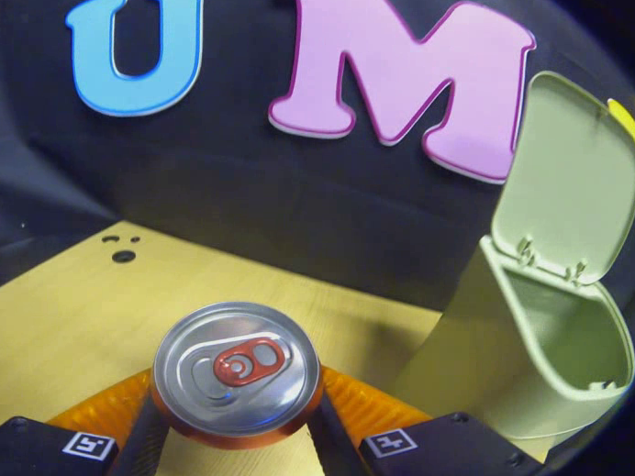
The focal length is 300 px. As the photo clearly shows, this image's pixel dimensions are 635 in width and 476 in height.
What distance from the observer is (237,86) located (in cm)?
35.4

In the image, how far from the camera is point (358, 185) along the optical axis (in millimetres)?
430

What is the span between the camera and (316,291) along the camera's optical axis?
582 millimetres

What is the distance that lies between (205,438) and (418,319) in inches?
21.58

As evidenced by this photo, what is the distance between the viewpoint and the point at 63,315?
345mm

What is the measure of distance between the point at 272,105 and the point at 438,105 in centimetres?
22.3

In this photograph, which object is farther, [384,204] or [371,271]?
[371,271]

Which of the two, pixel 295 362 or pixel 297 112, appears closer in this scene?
pixel 295 362

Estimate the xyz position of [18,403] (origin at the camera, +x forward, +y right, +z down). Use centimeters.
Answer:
(17.2, -37.0, 26.2)

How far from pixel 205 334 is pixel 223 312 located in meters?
0.011

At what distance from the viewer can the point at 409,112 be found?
1.109 feet

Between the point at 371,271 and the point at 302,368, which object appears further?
the point at 371,271

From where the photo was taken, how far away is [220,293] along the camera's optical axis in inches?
20.26

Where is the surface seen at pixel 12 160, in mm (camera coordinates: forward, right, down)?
(378, -674, -224)

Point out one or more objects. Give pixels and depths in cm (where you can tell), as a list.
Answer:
- pop can (236, 371): 7.8 cm
- yellow wood-grain bench (50, 318): 32.5 cm
- matching lid (573, 181)
- pale green bin (500, 364)

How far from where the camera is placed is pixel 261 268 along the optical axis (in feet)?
2.037

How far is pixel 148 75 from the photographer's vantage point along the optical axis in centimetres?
33.3

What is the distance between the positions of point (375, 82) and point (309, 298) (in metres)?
0.432
